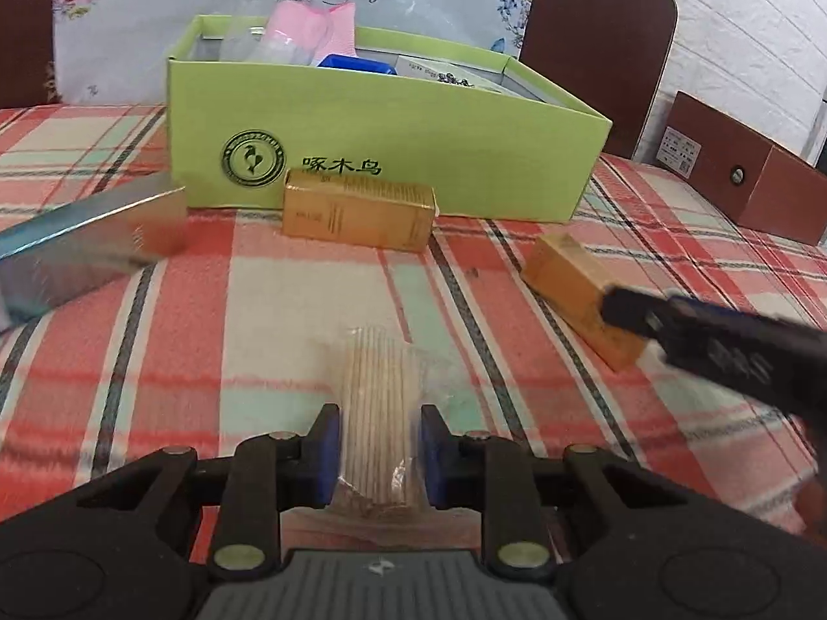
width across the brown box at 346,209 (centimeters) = 4
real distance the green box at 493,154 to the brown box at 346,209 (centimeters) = 10
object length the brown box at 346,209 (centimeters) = 8
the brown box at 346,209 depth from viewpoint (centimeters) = 24
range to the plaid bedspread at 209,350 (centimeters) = 18
